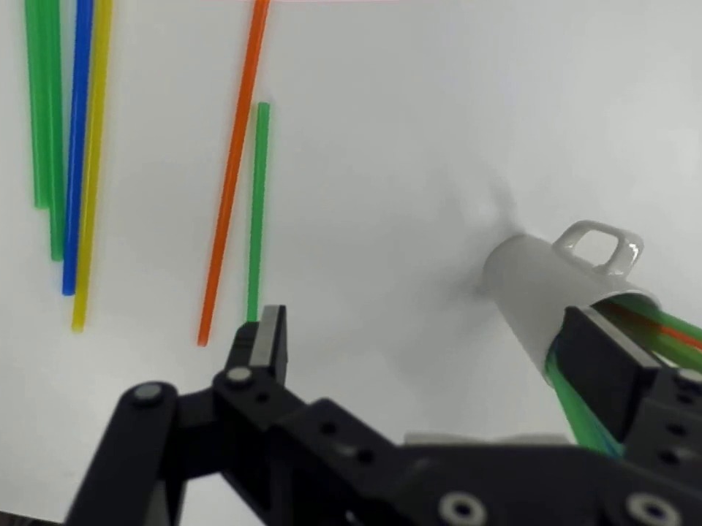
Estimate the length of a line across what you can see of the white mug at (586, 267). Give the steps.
Actual span ≈ 10.3 cm
Edges: (505, 319), (637, 235)
Apparent span = √((637 − 505)² + (319 − 235)²) = 156 px
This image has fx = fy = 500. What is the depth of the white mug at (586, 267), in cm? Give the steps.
Depth = focal length × actual span / apparent span = 500 × 10.3 / 156 = 33.0 cm
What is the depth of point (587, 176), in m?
0.395
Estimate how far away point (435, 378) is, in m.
0.468
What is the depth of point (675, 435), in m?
0.089
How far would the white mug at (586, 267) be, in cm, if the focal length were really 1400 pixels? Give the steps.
Depth = focal length × actual span / apparent span = 1400 × 10.3 / 156 = 92.4 cm
